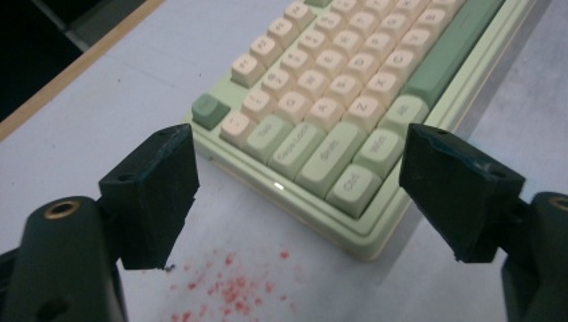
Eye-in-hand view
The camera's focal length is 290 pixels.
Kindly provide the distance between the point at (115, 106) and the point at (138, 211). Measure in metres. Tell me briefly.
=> Just about 0.253 metres.
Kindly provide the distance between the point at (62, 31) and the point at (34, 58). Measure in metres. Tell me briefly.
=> Just about 0.175 metres.
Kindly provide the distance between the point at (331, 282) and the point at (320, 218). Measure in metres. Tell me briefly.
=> Just about 0.033 metres.
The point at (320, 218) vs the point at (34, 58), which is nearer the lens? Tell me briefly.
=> The point at (320, 218) is nearer the lens.
